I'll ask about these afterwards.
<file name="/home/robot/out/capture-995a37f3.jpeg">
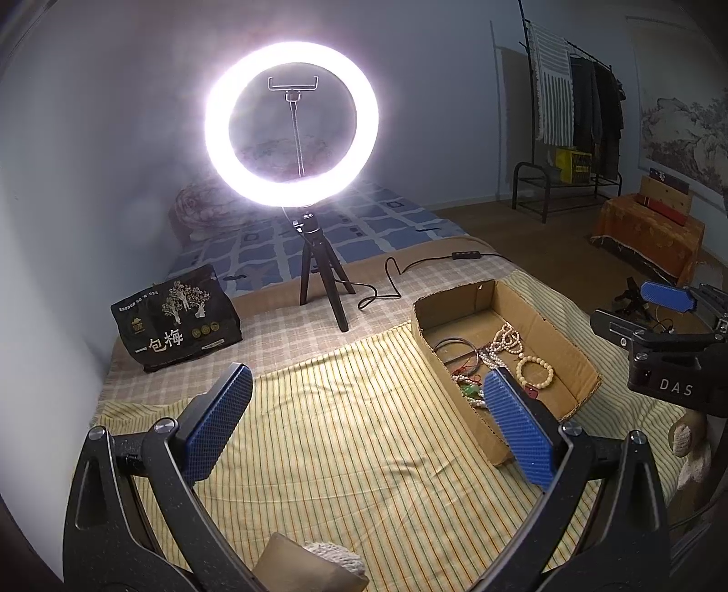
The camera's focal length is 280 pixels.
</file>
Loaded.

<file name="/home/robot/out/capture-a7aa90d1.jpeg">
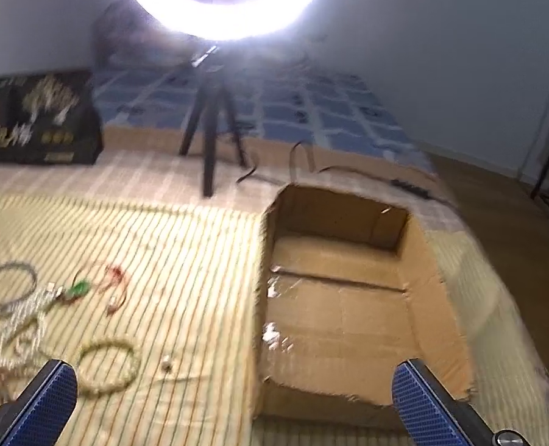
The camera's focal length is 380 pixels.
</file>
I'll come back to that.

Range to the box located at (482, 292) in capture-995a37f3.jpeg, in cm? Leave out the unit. 44.5
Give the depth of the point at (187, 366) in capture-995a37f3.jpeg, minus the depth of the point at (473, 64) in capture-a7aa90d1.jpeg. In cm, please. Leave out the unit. -116.1
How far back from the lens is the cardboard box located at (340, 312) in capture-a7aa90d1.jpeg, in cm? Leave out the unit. 35.8
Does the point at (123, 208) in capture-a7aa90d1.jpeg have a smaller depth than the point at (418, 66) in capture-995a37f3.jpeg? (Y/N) Y
